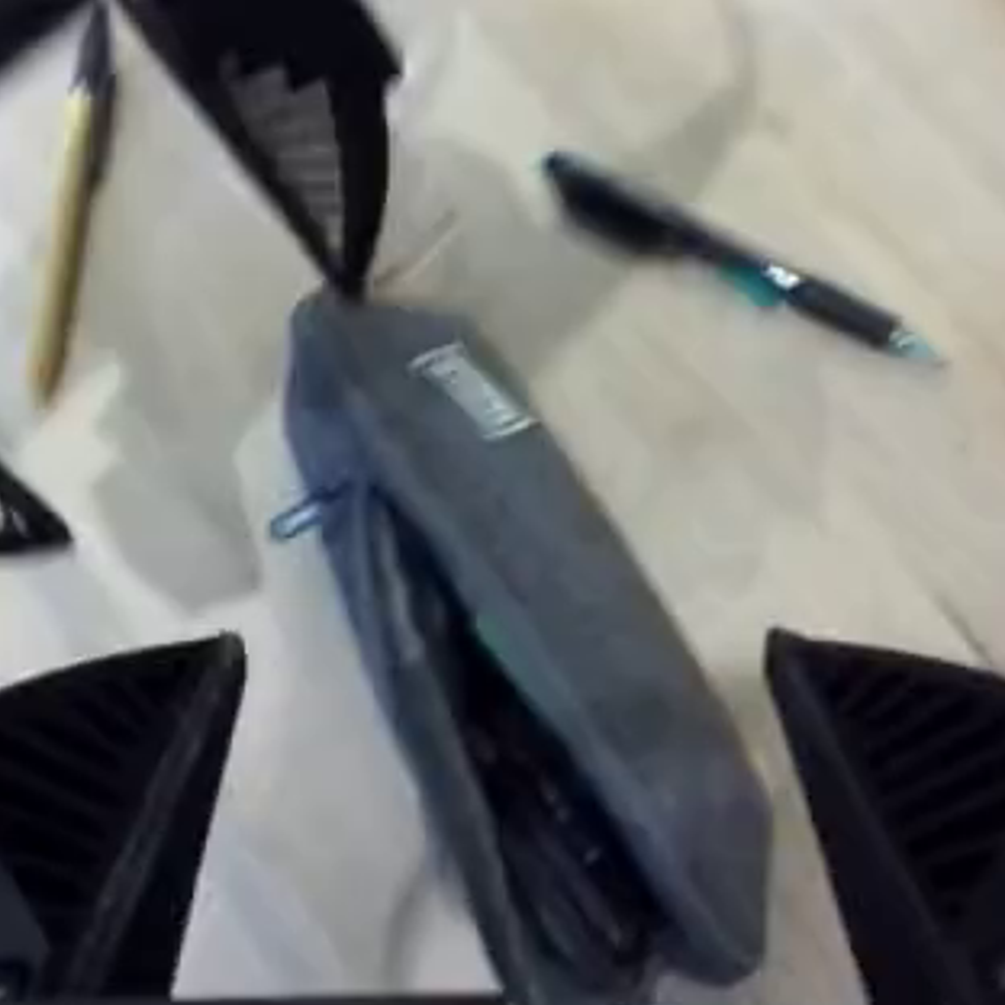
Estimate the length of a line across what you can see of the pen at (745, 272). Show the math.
Physical size ≈ 13.8 cm
Edge pixels: (549, 176), (928, 363)
Apparent size = √((928 − 549)² + (363 − 176)²) = 423 px
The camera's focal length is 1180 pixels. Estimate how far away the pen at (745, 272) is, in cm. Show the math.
Depth = focal length × physical size / apparent size = 1180 × 13.8 / 423 = 38.5 cm
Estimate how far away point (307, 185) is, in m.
0.276
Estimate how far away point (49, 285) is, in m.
0.430
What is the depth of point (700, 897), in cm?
30.8
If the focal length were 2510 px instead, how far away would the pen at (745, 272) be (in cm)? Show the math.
Depth = focal length × physical size / apparent size = 2510 × 13.8 / 423 = 81.9 cm
